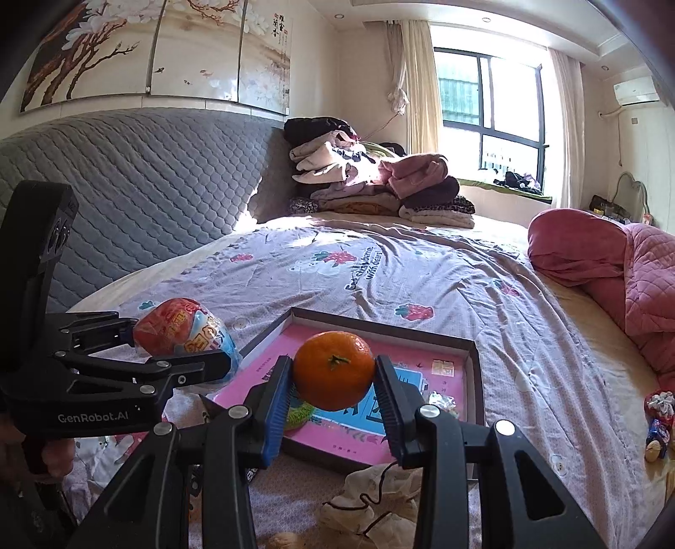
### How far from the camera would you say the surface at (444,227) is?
43.4 inches

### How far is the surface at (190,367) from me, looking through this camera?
5.0 inches

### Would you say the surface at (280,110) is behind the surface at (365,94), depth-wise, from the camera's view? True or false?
false

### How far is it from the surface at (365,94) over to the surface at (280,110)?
50.4 inches

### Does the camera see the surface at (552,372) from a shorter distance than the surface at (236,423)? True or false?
false

